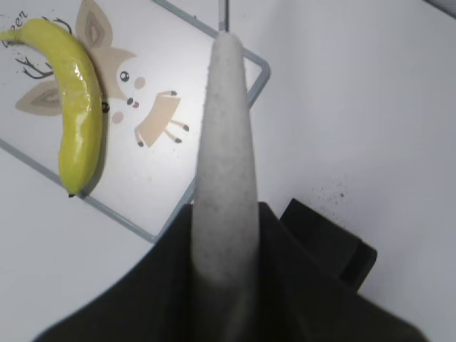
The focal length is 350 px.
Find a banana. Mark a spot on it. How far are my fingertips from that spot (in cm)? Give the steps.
Where the fingertips would meet: at (226, 231), depth ≈ 12.1 cm
Banana: at (67, 56), depth ≈ 33.4 cm
Forward = object depth - fingertip depth = 33.4 - 12.1 = 21.3 cm
Right of the fingertips ≈ -15.3 cm
Down from the fingertips ≈ -12.2 cm
Distance = √(forward² + right² + down²) = √(21.3² + (-15.3)² + (-12.2)²) = 28.9 cm
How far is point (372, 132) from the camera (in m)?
0.352
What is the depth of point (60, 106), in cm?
36.7
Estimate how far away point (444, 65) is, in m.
0.346
